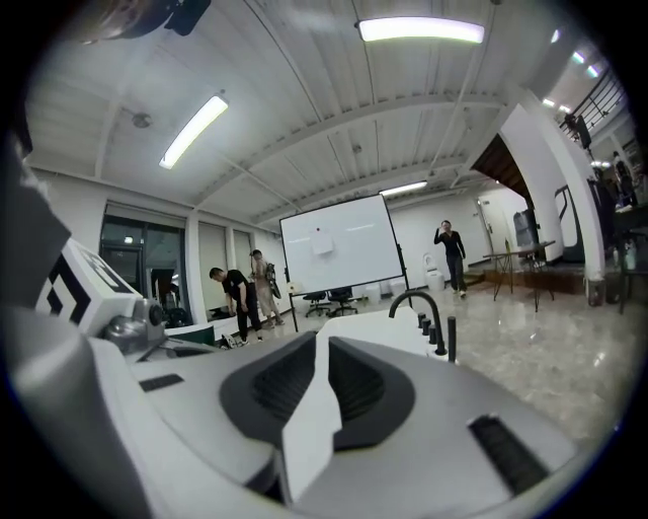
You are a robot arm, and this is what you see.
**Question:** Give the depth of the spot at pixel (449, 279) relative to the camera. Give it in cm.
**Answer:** Estimated at 380.2 cm.

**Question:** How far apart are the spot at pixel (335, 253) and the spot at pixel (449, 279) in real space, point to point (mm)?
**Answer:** The distance is about 4347 mm.

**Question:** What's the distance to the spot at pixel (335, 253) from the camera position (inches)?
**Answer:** 63.8 in or so.

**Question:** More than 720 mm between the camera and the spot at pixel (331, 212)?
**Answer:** Yes.

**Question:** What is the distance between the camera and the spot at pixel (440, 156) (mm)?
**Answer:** Maybe 2532 mm.

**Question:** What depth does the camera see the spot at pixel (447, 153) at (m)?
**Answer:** Looks like 2.404 m.

